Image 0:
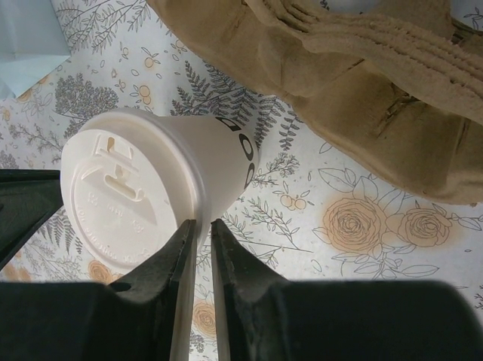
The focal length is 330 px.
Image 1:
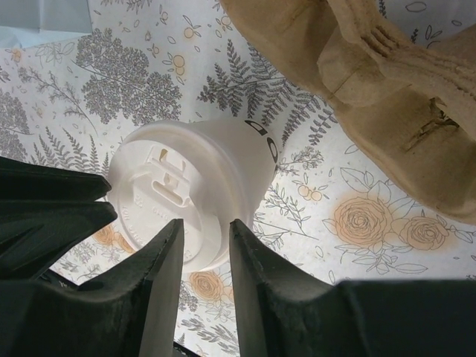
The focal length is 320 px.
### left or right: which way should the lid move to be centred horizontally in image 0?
right

